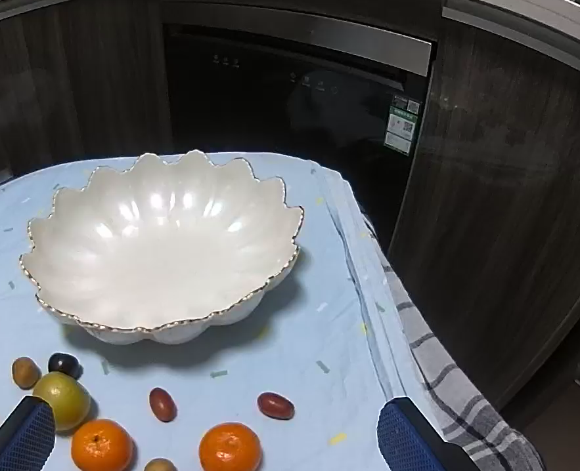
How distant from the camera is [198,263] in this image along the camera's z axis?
1.393 ft

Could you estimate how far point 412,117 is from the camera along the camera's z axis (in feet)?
1.786

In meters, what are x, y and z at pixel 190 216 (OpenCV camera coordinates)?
(-0.120, -0.024, 0.480)

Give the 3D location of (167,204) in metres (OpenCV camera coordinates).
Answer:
(-0.150, -0.039, 0.484)

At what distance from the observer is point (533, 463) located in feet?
0.706

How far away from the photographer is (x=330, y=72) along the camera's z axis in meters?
0.597

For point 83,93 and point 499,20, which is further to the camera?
point 83,93

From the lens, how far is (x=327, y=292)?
407mm

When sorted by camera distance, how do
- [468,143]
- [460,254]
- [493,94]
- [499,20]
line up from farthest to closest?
[460,254] > [468,143] > [493,94] > [499,20]

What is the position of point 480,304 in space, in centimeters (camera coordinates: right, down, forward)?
(31.1, 10.1, 59.4)

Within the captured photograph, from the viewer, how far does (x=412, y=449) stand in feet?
0.287

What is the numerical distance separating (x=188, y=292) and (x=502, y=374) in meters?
0.557

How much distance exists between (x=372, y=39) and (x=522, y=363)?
547mm

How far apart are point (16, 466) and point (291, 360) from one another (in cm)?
28.8

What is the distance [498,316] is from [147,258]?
525 mm

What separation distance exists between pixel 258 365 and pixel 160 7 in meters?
0.779

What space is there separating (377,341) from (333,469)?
13.1 cm

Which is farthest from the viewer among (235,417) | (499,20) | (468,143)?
(468,143)

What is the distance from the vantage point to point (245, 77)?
716 millimetres

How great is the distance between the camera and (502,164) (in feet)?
1.581

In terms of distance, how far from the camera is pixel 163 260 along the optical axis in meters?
0.423

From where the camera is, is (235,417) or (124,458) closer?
(124,458)

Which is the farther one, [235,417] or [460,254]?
[460,254]
